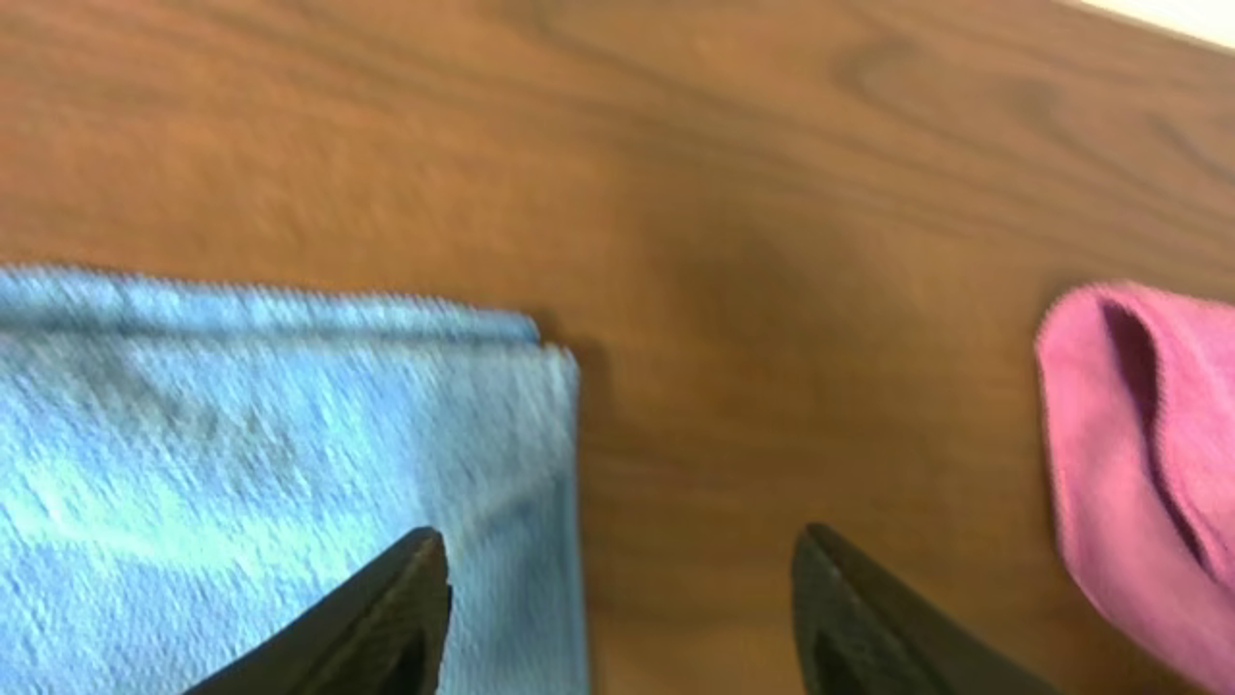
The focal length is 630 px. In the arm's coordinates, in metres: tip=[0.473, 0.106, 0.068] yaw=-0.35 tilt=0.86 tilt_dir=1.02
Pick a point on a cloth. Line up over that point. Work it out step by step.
Cloth: at (1133, 340)
Going straight down, the gripper lands at: (549, 589)
Offset right in the picture ≈ 0.209 m
Offset up in the picture ≈ 0.086 m
Picture right, in the arm's axes = (cos(yaw), sin(yaw)) = (cos(-0.35), sin(-0.35)) = (0.939, -0.343)
Picture up, in the arm's axes = (-sin(yaw), cos(yaw)) = (0.343, 0.939)
Move = offset right * picture right + offset up * picture up = 0.209 * (0.939, -0.343) + 0.086 * (0.343, 0.939) = (0.226, 0.009) m
Goal = tip + move = (0.473, 0.106) + (0.226, 0.009) = (0.699, 0.115) m
Distance to move = sqrt(0.226^2 + 0.009^2) = 0.226 m
Lined up to begin with (within 0.02 m)? 0.226 >= 0.02, so no
